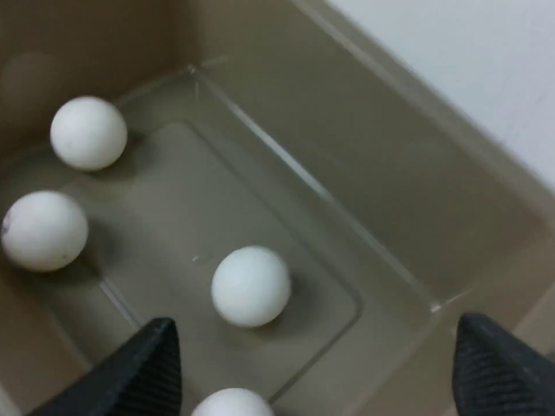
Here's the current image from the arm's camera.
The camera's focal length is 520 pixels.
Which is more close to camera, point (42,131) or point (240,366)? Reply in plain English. Of point (240,366) and point (42,131), the one nearer the lens is point (240,366).
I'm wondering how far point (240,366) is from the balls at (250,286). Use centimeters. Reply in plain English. The straight-line distance between the balls at (250,286) and point (240,366) is 5 cm.
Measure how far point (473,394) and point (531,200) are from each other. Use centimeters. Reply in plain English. Straight-line distance, point (473,394) to point (531,200): 16 cm.
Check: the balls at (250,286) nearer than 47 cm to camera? Yes.
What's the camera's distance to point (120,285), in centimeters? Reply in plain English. Along the camera's viewing axis, point (120,285) is 29 cm out.
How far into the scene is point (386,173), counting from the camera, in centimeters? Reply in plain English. Point (386,173) sits 29 cm from the camera.
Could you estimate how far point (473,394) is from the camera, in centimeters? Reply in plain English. From where the picture was taken, point (473,394) is about 11 cm away.
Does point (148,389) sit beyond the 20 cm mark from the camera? No.
